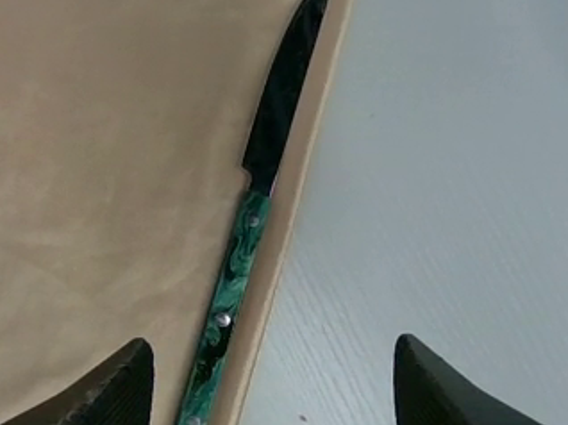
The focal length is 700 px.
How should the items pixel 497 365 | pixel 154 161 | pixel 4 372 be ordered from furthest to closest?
pixel 497 365
pixel 154 161
pixel 4 372

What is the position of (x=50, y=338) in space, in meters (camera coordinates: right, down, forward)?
(-0.097, 0.053, 0.288)

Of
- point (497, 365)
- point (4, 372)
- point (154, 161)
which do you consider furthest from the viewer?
point (497, 365)

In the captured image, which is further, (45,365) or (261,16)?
(261,16)

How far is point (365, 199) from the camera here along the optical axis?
335 mm

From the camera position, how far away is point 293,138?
1.069ft

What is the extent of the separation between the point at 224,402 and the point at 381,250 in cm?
10.2

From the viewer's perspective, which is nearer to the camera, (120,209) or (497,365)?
(120,209)

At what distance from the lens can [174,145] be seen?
311 mm

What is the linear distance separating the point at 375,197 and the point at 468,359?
0.093 m

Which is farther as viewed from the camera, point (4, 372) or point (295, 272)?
point (295, 272)

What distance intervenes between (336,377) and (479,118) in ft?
0.486

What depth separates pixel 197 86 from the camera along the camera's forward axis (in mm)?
317

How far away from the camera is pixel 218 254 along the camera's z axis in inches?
12.26

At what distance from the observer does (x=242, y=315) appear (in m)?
0.310

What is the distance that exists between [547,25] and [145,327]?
0.844 feet

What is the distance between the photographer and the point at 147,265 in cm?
30.2

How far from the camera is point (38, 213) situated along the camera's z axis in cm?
29.2

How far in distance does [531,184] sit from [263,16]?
15.9 centimetres

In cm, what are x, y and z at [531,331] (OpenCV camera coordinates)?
(12.5, 6.1, 35.3)

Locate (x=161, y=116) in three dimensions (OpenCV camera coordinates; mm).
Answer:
(-54, -42, 311)

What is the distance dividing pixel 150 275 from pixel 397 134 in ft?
0.446

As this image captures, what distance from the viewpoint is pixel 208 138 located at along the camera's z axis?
316 millimetres
